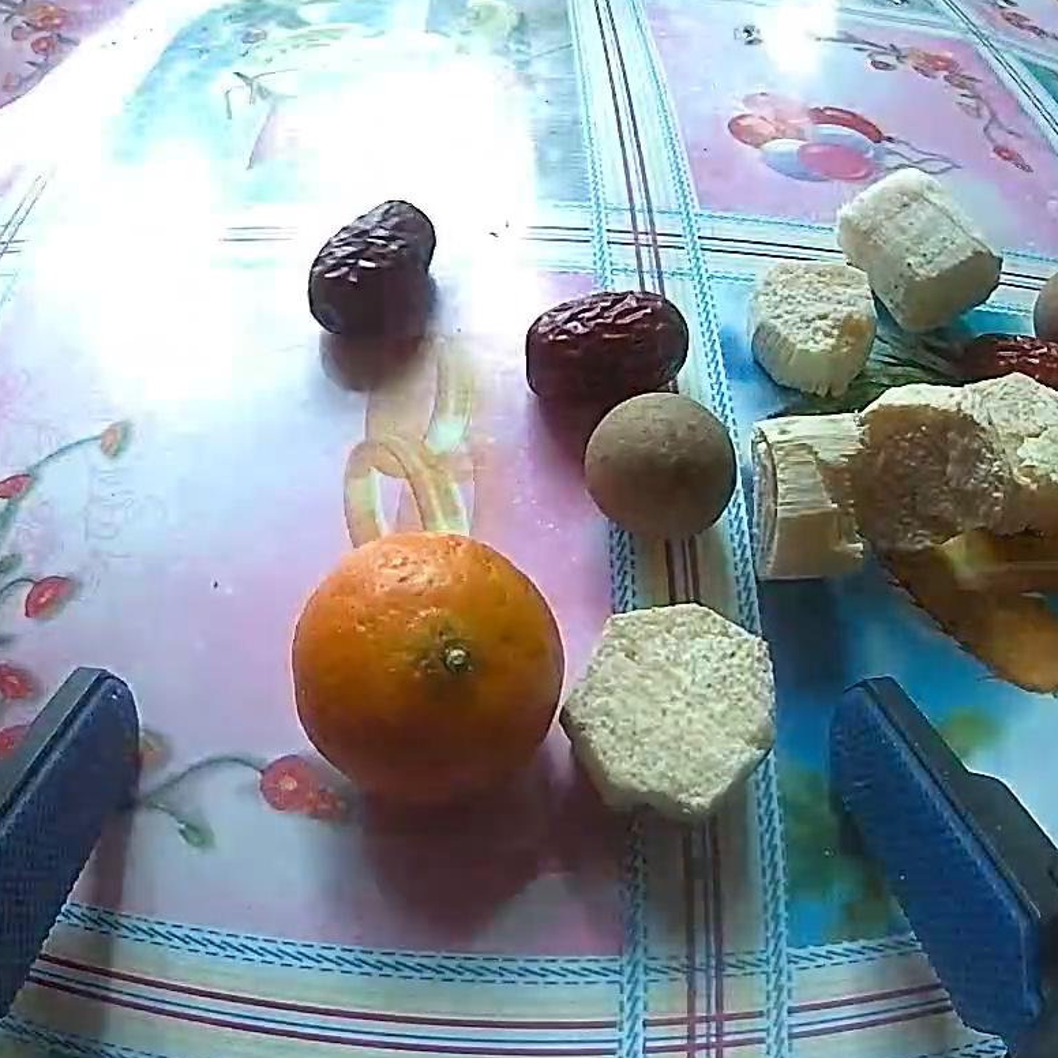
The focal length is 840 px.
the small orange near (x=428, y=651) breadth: 1.3 inches.
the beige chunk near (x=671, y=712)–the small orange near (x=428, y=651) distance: 1.2 inches.
